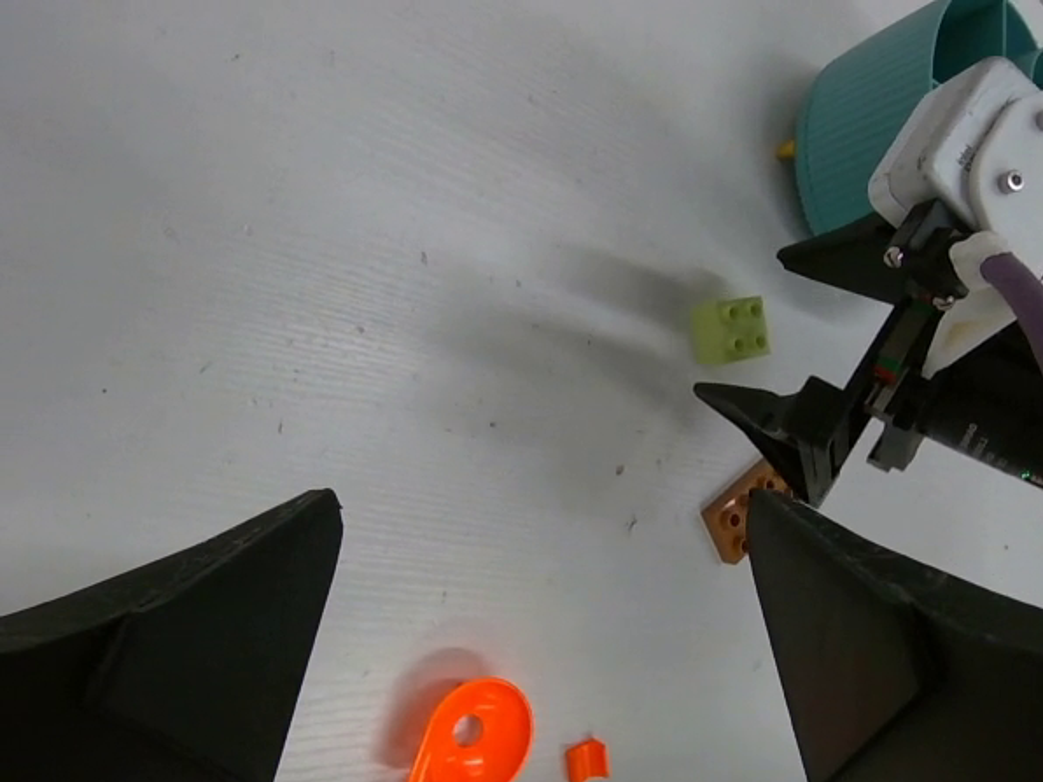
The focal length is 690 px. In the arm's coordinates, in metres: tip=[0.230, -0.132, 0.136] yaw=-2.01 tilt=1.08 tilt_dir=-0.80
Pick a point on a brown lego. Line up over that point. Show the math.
Brown lego: at (725, 516)
Where the gripper would land: (359, 498)
Offset right in the picture ≈ 0.186 m
Offset up in the picture ≈ -0.012 m
Picture right, in the arm's axes = (cos(yaw), sin(yaw)) = (cos(-2.01), sin(-2.01)) = (-0.425, -0.905)
Picture up, in the arm's axes = (-sin(yaw), cos(yaw)) = (0.905, -0.425)
Move = offset right * picture right + offset up * picture up = 0.186 * (-0.425, -0.905) + (-0.012) * (0.905, -0.425) = (-0.090, -0.163) m
Target = tip + move = (0.230, -0.132) + (-0.090, -0.163) = (0.140, -0.295) m
Distance to move = sqrt((-0.090)^2 + (-0.163)^2) = 0.186 m
Lined up before the move (within 0.02 m)? 0.186 >= 0.02, so no
